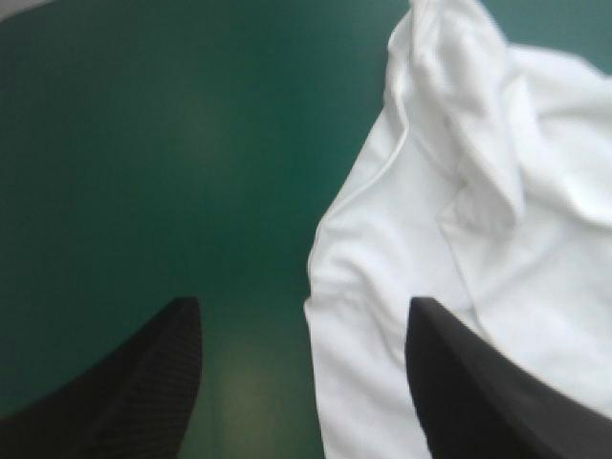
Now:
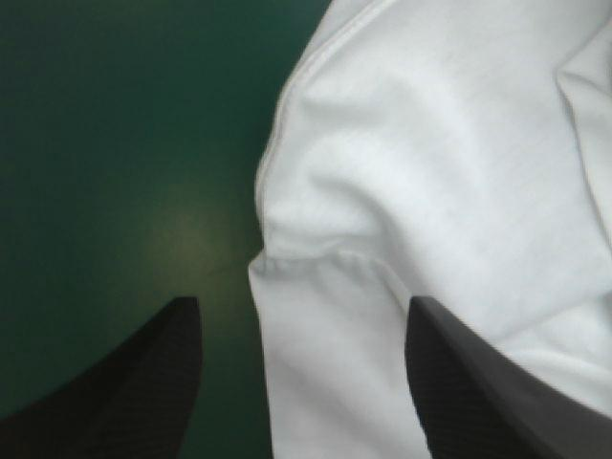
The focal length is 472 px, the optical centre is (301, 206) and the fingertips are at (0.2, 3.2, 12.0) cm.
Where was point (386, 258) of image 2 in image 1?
[367, 299]
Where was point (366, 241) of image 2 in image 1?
[357, 287]
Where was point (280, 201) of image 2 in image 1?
[318, 268]
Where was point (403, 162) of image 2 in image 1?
[371, 252]
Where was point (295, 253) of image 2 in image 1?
[325, 293]
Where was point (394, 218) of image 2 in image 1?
[369, 277]
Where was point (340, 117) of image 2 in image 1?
[342, 234]
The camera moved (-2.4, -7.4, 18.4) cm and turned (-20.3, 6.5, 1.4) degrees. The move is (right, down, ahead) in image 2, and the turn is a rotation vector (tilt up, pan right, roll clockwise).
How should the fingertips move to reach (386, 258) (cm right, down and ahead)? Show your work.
Same point in image 1: (367, 299)
Lens distortion: small
With the camera's turn undone = (367, 299) rotated by (20.3, -6.5, -1.4) degrees = (312, 129)
Disparity in y = 129 - 258 = -129 px
Pixels from centre = 129 - 206 = -77 px
Depth = (focal length × move down - pixels from centre × move ahead) / disparity = (472 × (-7.4) - (-77) × 18.4) / (-129) = (-3492.8 - (-1416.8)) / (-129) = -2076 / (-129) = 16.1 cm
Right of the camera = (x - centre x) × depth / focal length = (386 - 301) × 16.1 / 472 = 2.9 cm
Down from the camera = (y - centre y) × depth / focal length = (258 - 206) × 16.1 / 472 = 1.8 cm
From the fingertips = (right, down, depth) - fingertips = (2.9, 1.8, 16.1) - (0.2, 3.2, 12.0) = (2.7, -1.4, 4.1) cm
Between the fingers? no
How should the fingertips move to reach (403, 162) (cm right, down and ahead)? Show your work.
Same point in image 1: (371, 252)
Lens distortion: small
With the camera's turn undone = (371, 252) rotated by (20.3, -6.5, -1.4) degrees = (317, 81)
Disparity in x = 317 - 403 = -86 px
Pixels from centre = 317 - 301 = 16 px
Depth = (focal length × move right - pixels from centre × move ahead) / disparity = (472 × (-2.4) - 16 × 18.4) / (-86) = (-1132.8 - 294.4) / (-86) = -1427.2 / (-86) = 16.6 cm
Right of the camera = (x - centre x) × depth / focal length = (403 - 301) × 16.6 / 472 = 3.6 cm
Down from the camera = (y - centre y) × depth / focal length = (162 - 206) × 16.6 / 472 = -1.5 cm
From the fingertips = (right, down, depth) - fingertips = (3.6, -1.5, 16.6) - (0.2, 3.2, 12.0) = (3.4, -4.7, 4.6) cm
Between the fingers? no
